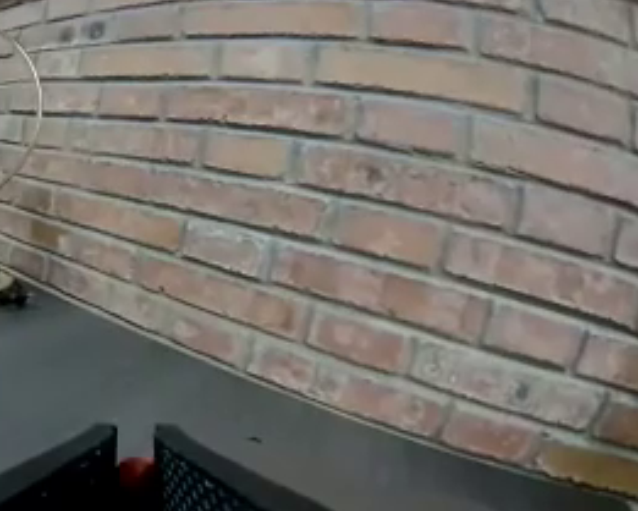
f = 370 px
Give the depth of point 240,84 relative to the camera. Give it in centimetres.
42.8 centimetres
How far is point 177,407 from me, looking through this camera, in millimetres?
338 millimetres
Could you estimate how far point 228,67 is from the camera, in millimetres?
428 millimetres
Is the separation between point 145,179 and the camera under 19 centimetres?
no
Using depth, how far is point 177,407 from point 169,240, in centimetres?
21.8 centimetres
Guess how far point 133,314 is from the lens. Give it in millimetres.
468 millimetres
